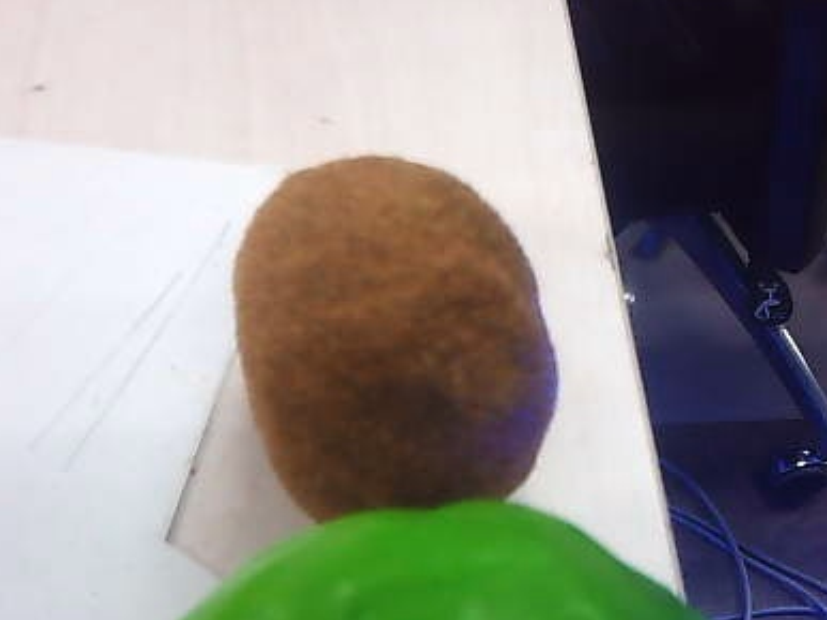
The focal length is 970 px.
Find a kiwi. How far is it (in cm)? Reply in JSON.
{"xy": [394, 336], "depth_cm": 13.6}
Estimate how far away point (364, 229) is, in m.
0.144
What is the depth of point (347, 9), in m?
0.259
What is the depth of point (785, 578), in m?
1.009
